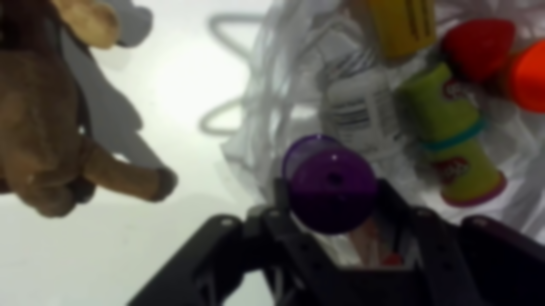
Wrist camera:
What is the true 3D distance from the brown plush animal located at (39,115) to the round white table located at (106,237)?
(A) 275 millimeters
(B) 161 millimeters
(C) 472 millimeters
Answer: B
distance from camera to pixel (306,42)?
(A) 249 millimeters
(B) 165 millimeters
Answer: A
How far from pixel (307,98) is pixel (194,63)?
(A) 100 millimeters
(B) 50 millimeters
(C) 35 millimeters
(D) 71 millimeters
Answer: A
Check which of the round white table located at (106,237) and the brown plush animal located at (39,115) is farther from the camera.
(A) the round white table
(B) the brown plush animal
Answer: A
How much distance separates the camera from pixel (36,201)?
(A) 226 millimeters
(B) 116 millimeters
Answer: A
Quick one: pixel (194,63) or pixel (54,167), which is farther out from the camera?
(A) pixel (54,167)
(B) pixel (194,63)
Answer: B
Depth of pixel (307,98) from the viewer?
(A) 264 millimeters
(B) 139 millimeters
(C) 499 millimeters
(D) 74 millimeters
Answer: A
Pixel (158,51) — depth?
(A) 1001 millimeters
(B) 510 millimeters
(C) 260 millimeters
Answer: C
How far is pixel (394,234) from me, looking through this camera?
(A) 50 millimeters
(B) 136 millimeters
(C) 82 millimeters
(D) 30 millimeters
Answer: B
